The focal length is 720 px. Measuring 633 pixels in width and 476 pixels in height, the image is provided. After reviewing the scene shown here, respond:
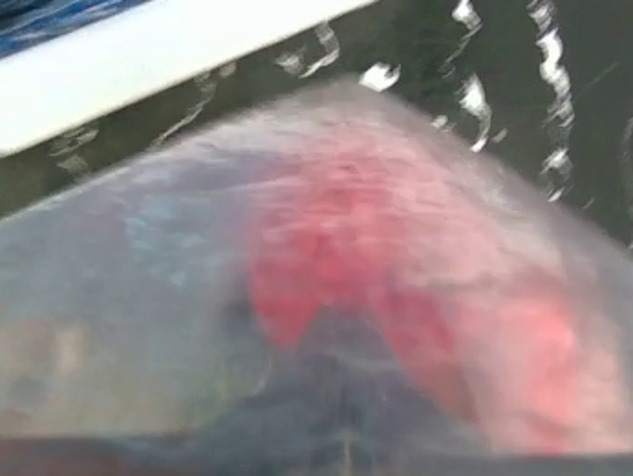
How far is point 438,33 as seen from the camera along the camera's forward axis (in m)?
0.277

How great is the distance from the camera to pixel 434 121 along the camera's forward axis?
0.914 feet

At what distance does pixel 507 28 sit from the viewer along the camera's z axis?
283 mm

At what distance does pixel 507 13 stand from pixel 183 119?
13.6 cm

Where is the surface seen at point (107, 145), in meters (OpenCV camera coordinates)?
(-0.072, -0.032, 0.251)

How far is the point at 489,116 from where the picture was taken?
284 mm

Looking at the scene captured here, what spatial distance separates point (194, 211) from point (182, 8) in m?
0.046

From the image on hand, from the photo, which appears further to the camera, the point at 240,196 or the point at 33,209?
the point at 33,209

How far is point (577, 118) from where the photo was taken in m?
0.293

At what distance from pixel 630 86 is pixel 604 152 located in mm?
31

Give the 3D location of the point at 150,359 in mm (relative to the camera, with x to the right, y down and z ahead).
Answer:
(-34, 25, 150)

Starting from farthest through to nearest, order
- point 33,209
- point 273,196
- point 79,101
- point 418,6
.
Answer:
point 418,6 → point 33,209 → point 273,196 → point 79,101

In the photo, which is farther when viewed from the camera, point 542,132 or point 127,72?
point 542,132

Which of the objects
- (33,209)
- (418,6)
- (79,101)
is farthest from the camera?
(418,6)

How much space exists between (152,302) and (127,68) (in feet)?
0.165

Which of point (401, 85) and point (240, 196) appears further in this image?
point (401, 85)

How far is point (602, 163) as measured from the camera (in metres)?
0.297

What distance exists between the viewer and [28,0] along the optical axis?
177 millimetres

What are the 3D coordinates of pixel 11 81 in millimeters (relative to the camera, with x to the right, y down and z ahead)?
(-61, -31, 146)

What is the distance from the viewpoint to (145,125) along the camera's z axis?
10.00 inches

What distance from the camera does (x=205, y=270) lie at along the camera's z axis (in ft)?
0.534

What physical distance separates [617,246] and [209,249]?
20.6 cm

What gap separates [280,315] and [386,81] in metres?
0.145
